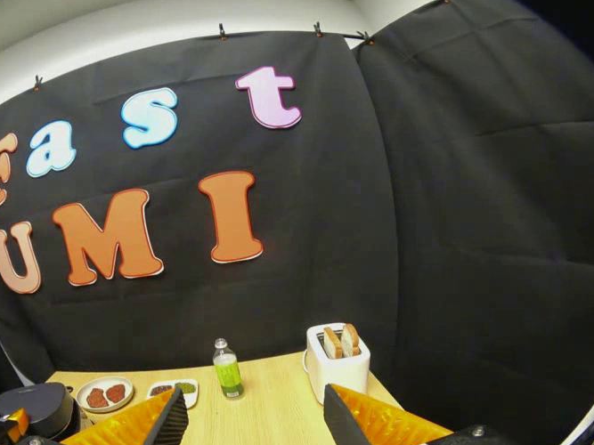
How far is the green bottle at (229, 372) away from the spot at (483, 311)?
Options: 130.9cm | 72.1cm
72.1cm

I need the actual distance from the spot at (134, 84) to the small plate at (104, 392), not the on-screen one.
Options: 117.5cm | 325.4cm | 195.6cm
117.5cm

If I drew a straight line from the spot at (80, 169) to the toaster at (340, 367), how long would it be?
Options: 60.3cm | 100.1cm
100.1cm

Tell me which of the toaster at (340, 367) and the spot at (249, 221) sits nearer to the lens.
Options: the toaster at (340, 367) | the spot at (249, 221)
the toaster at (340, 367)

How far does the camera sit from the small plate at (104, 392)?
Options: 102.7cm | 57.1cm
57.1cm

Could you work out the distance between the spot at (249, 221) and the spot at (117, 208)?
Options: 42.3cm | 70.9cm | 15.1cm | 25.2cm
42.3cm

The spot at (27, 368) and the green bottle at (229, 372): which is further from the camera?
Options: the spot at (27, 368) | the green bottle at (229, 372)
the spot at (27, 368)

